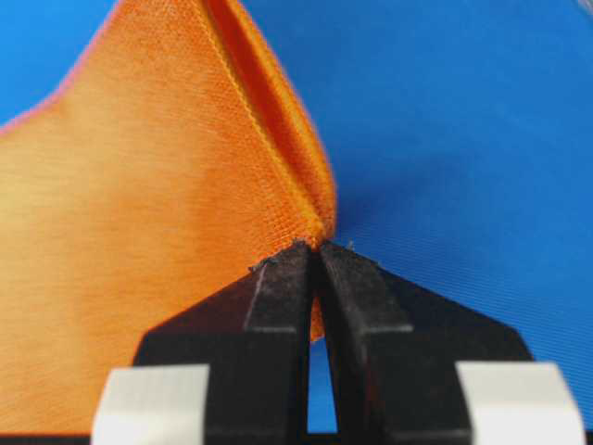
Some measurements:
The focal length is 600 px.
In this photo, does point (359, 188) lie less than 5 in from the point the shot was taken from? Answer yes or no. No
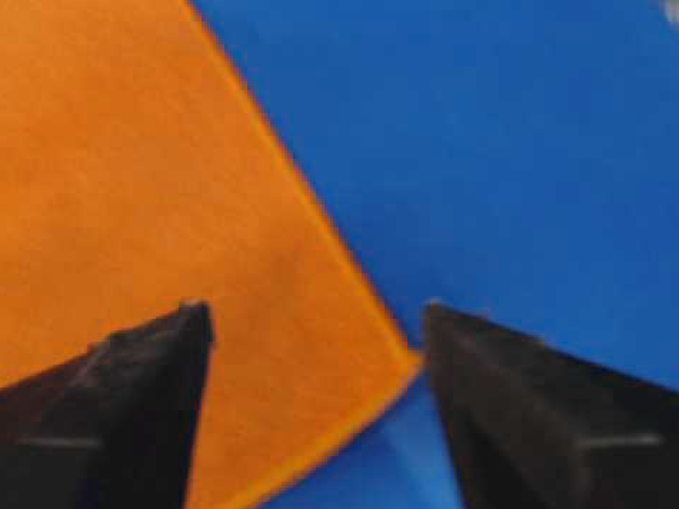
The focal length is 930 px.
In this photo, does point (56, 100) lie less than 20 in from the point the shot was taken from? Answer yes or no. Yes
